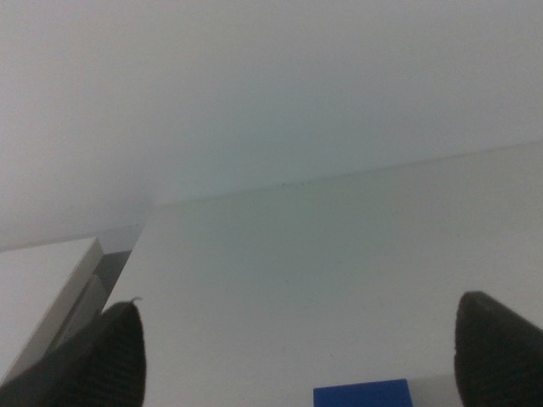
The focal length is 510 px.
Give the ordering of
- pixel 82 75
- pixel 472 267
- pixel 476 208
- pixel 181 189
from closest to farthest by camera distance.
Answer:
1. pixel 472 267
2. pixel 476 208
3. pixel 82 75
4. pixel 181 189

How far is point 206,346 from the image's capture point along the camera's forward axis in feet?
1.357

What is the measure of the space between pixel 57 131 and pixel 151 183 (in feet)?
0.408

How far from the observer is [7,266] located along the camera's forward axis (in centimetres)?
61.6

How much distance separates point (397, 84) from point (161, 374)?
1.290ft

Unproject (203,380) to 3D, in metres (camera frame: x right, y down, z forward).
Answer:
(-0.051, 0.132, 0.383)

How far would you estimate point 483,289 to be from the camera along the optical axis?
1.311 feet

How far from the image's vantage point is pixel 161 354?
41.7 cm

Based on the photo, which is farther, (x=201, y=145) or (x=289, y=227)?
(x=201, y=145)

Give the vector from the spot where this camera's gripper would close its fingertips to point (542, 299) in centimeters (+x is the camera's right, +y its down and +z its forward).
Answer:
(19.4, 4.2, 25.8)

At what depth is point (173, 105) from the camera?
60.3cm

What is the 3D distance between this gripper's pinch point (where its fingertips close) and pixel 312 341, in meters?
0.286

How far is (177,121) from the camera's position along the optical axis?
0.612 meters

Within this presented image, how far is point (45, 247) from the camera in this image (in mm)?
638

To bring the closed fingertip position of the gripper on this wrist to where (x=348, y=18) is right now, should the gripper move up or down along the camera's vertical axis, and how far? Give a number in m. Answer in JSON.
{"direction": "up", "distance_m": 0.226}

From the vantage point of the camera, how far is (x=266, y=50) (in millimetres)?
565

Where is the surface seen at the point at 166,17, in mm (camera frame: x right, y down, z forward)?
(-112, -200, 556)

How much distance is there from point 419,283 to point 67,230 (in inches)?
18.96

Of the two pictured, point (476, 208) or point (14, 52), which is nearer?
point (476, 208)

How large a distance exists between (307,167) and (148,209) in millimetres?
215

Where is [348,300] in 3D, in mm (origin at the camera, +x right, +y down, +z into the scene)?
(65, 81, 426)

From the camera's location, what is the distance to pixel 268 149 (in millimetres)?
623

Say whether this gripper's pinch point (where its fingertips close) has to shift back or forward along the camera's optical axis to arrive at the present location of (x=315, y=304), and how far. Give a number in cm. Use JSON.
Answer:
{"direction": "forward", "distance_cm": 31.1}

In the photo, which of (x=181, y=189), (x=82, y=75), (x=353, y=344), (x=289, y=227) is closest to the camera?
(x=353, y=344)

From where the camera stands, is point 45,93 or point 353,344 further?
point 45,93

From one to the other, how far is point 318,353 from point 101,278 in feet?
1.073

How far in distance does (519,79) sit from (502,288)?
0.285m
